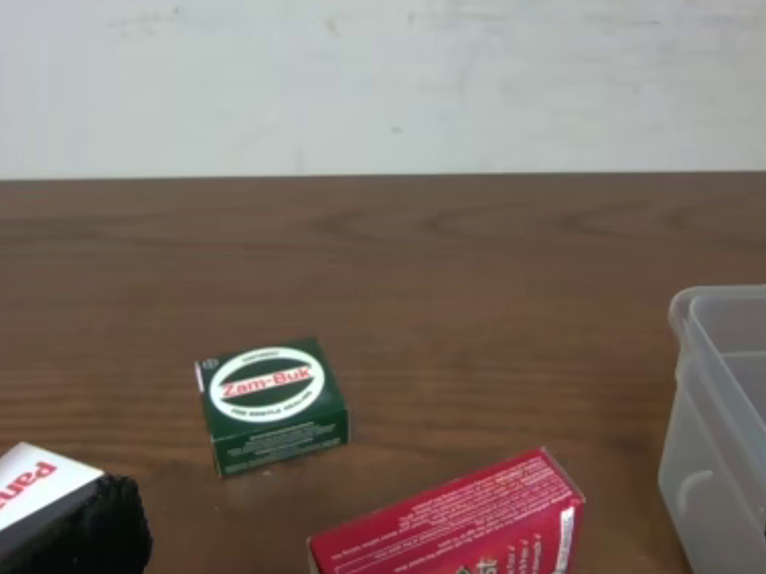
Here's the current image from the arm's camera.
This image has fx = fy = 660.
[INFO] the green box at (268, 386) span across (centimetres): 6.4
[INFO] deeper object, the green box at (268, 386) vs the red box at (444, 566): green box
